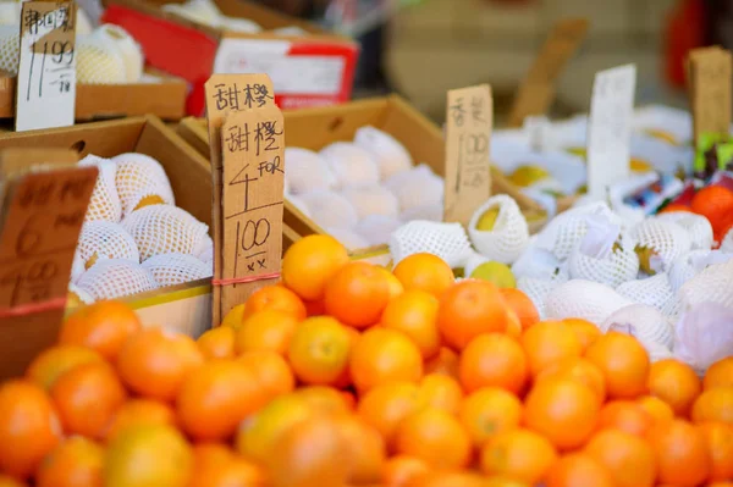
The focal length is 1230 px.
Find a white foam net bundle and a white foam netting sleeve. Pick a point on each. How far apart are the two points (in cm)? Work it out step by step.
White foam net bundle: pixel (166, 231), depth ≈ 144.6 cm
White foam netting sleeve: pixel (584, 302), depth ≈ 135.1 cm
Gap in the image plane ≈ 48.0 cm
Depth gap = 144.6 − 135.1 = 9.5 cm
Straight-line distance = √(gap in the image plane² + depth gap²) = √(48.0² + 9.5²) = 48.9 cm
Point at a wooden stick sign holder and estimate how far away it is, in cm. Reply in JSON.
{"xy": [244, 187], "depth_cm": 125.0}
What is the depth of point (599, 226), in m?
1.466
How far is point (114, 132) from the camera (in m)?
1.588
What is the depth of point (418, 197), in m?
1.734
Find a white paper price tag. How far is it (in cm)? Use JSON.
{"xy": [610, 128], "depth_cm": 177.0}
